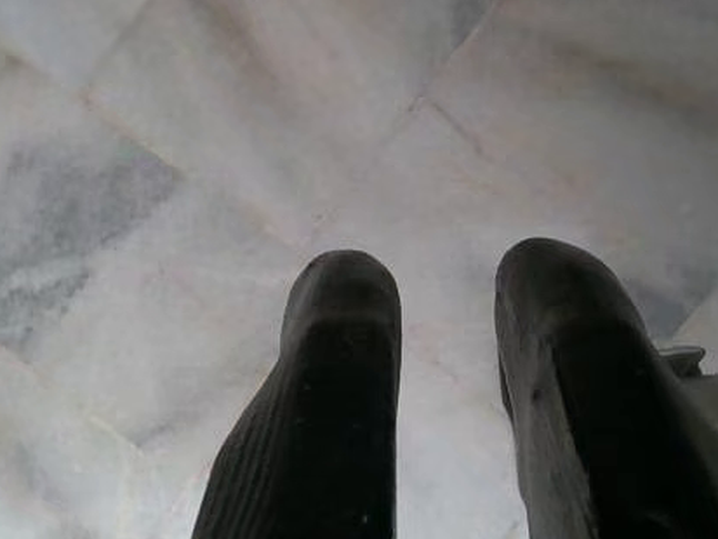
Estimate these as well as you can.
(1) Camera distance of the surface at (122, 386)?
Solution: About 688 mm.
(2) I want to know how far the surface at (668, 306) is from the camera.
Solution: About 605 mm.
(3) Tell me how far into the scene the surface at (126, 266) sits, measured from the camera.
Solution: About 686 mm.
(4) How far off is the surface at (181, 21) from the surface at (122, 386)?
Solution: About 352 mm.
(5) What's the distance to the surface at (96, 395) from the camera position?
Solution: About 692 mm.
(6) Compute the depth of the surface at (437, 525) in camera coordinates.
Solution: About 636 mm.
